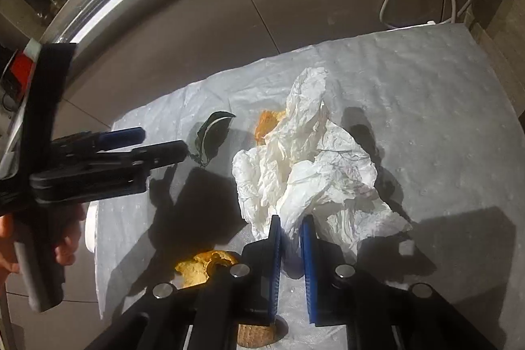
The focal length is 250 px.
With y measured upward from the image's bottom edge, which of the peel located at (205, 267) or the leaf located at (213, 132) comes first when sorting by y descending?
The leaf.
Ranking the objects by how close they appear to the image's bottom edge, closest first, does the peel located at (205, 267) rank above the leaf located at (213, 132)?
Yes.
